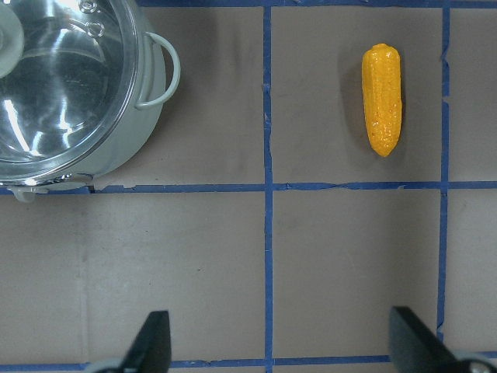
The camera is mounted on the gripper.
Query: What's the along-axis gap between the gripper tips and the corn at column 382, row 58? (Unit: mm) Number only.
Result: 288
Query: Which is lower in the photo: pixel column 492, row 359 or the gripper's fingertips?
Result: pixel column 492, row 359
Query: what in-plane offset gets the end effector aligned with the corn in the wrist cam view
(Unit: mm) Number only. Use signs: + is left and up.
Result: (-146, 186)
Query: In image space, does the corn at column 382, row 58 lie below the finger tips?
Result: no
